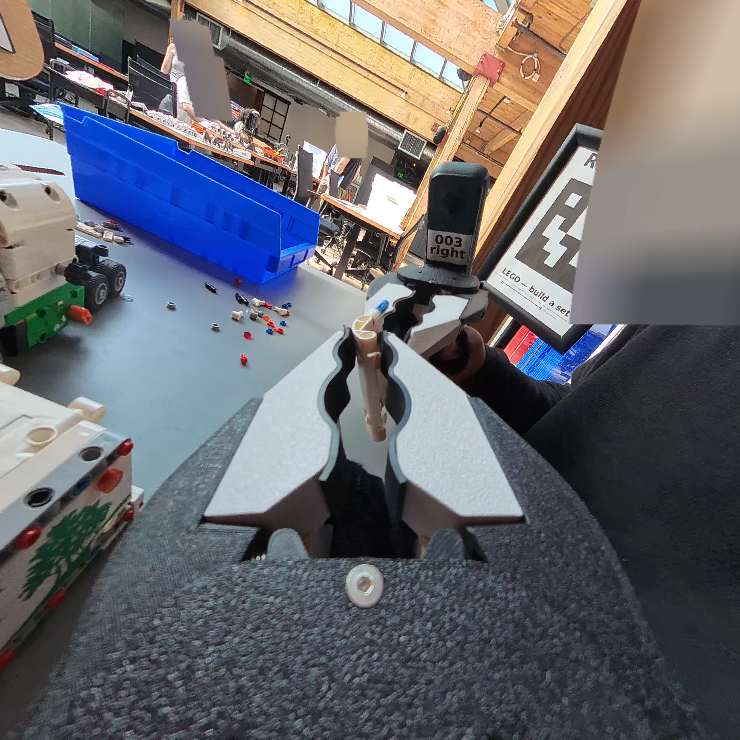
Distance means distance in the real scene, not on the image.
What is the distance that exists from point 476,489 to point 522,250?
657mm

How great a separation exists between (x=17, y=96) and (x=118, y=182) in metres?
5.081

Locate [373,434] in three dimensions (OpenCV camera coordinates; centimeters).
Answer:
(0.2, 3.4, 16.2)

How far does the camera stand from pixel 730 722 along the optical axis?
0.125 m

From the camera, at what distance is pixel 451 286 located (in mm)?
252

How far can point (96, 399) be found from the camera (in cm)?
18.9

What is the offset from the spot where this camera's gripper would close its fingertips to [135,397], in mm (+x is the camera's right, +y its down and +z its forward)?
(-152, 33, 48)

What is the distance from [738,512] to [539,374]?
11.539 feet

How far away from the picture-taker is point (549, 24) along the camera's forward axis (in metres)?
3.510

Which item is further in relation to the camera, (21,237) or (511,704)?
(21,237)

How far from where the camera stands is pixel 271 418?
8.8cm

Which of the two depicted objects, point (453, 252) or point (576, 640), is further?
point (453, 252)

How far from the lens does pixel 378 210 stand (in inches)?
150.75

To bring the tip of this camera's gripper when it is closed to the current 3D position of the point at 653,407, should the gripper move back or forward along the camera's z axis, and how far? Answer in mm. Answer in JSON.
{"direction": "forward", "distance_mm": 64}

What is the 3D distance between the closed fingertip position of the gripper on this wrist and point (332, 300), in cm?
39.6

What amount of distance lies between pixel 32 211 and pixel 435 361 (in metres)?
0.265

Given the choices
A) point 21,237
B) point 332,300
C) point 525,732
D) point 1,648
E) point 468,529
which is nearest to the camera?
point 525,732

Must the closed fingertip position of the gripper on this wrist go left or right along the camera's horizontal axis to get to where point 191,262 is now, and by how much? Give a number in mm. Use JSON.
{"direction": "left", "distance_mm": 235}

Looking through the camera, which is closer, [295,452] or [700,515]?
[295,452]

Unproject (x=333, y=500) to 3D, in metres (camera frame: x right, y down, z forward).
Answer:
(-0.009, 0.031, 0.073)

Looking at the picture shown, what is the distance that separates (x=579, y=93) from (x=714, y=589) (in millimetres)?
820

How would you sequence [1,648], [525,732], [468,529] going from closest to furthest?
[525,732], [468,529], [1,648]

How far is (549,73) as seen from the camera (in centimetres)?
397.5

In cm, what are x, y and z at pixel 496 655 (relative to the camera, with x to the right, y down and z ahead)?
(1.7, 3.9, 4.3)

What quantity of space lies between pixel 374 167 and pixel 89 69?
12.022 feet

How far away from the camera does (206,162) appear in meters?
0.553

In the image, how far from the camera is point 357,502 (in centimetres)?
20.9
